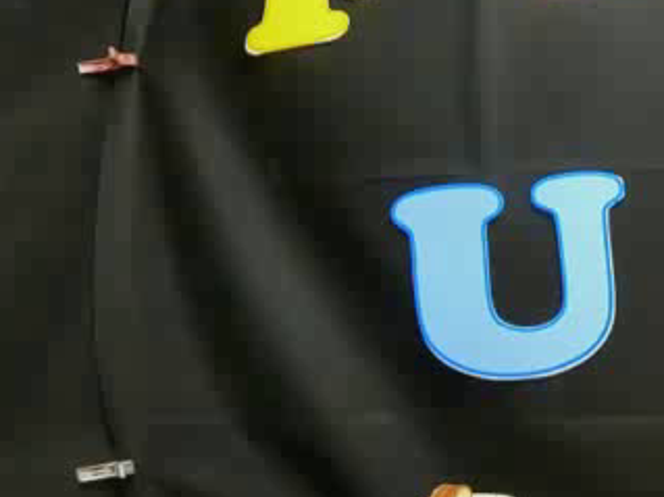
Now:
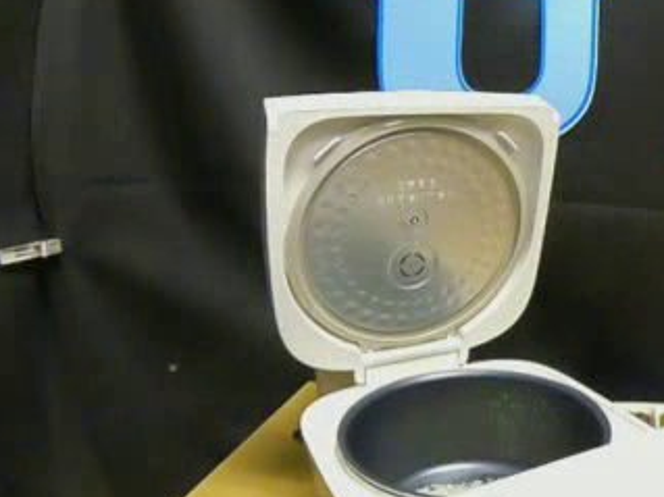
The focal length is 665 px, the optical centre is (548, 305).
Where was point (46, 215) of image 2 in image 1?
[117, 437]
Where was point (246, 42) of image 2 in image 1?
[290, 276]
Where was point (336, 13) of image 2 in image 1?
[373, 251]
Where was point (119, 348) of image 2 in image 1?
out of view
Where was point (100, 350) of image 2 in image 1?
out of view
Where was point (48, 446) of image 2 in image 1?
out of view
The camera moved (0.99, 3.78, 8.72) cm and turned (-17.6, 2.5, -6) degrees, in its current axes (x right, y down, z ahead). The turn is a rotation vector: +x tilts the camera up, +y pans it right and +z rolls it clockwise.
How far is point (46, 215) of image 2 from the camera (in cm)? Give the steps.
In image 1: (117, 437)
Lens distortion: too large to triangulate
Depth ≈ 76.4 cm
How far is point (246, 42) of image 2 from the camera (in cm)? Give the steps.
In image 1: (290, 276)
Lens distortion: too large to triangulate
Depth ≈ 75.4 cm
